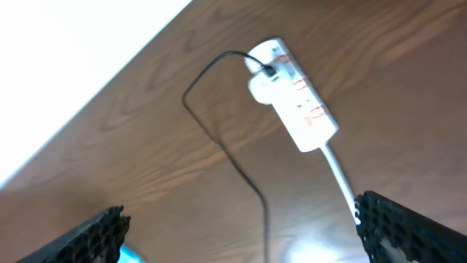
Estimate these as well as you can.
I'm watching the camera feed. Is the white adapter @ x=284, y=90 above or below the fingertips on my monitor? The white adapter @ x=284, y=90 appears above the fingertips in the photo.
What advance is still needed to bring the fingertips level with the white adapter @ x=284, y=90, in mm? 307 millimeters ahead.
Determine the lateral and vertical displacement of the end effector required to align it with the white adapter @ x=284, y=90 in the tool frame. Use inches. The gripper should go 3.4 inches right and 1.2 inches down.
